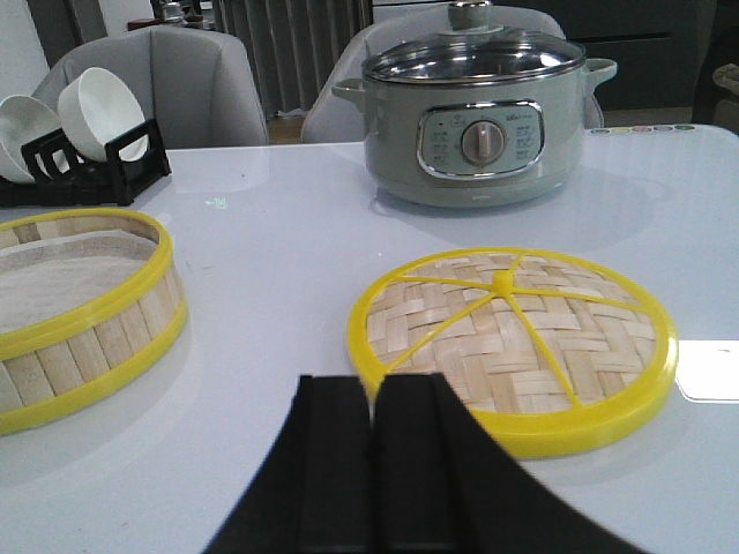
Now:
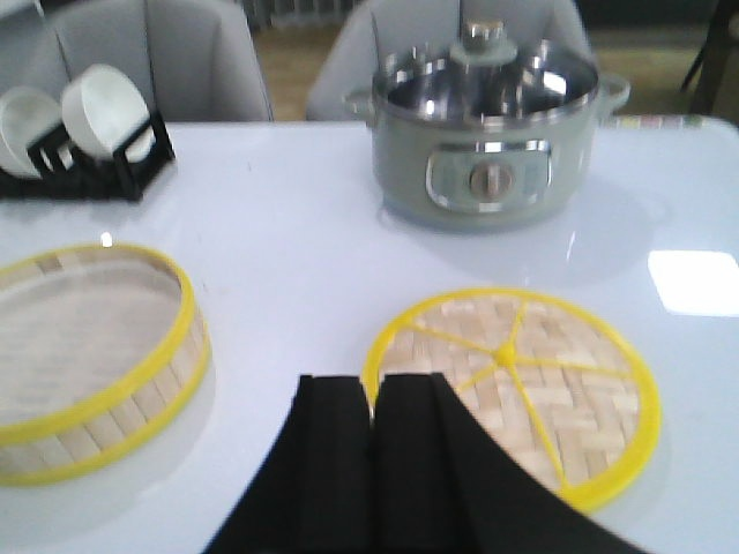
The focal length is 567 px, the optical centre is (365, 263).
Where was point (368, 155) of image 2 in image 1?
[363, 161]
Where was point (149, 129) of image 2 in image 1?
[145, 137]
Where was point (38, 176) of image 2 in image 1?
[31, 178]
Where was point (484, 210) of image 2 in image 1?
[477, 177]
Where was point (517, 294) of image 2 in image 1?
[516, 250]
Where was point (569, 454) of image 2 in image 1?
[579, 373]
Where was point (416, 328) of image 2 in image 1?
[407, 279]
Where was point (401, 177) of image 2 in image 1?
[392, 155]
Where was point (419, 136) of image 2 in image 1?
[409, 102]
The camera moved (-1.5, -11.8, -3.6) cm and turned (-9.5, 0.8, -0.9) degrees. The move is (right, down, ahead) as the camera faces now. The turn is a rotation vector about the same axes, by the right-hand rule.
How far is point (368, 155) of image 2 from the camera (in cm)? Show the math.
Same point in image 1: (363, 161)
Lens distortion: small
Without the rotation = (363, 161) rotated by (9.5, -0.8, 0.9) degrees = (357, 60)
Parallax in y = 60 - 155 = -95 px
Pixels from centre = 60 - 263 = -203 px
Depth = (focal length · move down - pixels from centre · move ahead) / parallax = (567 · (-11.8) - (-203) · (-3.6)) / (-95) = (-6690.6 - 730.8) / (-95) = -7421.4 / (-95) = 78.1 cm
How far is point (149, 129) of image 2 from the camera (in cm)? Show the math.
Same point in image 1: (145, 137)
Lens distortion: small
Without the rotation = (145, 137) rotated by (9.5, -0.8, 0.9) degrees = (127, 29)
Parallax in y = 29 - 129 = -100 px
Pixels from centre = 29 - 263 = -234 px
Depth = (focal length · move down - pixels from centre · move ahead) / parallax = (567 · (-11.8) - (-234) · (-3.6)) / (-100) = (-6690.6 - 842.4) / (-100) = -7533 / (-100) = 75.3 cm
